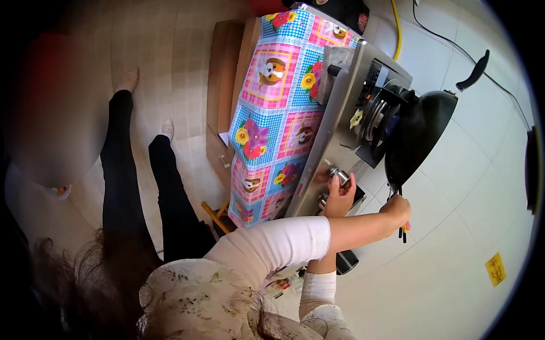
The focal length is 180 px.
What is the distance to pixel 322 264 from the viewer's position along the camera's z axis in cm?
35.0

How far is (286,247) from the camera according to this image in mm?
204

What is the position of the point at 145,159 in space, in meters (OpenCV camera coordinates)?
(-0.702, -0.057, 0.794)

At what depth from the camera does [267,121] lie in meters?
0.356

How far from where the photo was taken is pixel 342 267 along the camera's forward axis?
82.3 cm

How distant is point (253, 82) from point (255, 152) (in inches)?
6.23

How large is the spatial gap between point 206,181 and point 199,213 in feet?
1.132

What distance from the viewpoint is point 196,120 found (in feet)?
2.862

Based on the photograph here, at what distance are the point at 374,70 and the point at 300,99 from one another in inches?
6.92

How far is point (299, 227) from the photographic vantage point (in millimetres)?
215

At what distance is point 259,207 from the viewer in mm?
580

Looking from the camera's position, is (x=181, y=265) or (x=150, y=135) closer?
(x=181, y=265)

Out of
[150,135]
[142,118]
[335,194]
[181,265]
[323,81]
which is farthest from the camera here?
[150,135]

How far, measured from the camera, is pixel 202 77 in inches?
28.45

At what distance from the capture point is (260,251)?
0.651 ft

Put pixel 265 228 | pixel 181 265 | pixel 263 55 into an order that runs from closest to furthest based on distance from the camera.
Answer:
pixel 181 265 → pixel 265 228 → pixel 263 55

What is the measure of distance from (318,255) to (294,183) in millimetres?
391

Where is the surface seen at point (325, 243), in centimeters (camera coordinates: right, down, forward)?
(7.2, 9.8, 21.2)

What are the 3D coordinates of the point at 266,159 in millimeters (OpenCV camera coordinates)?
(-12, -26, 437)

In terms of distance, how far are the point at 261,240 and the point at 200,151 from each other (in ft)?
3.039

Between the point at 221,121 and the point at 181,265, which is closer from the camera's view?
the point at 181,265

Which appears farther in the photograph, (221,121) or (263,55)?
(221,121)

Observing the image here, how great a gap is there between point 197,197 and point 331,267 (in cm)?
114.5
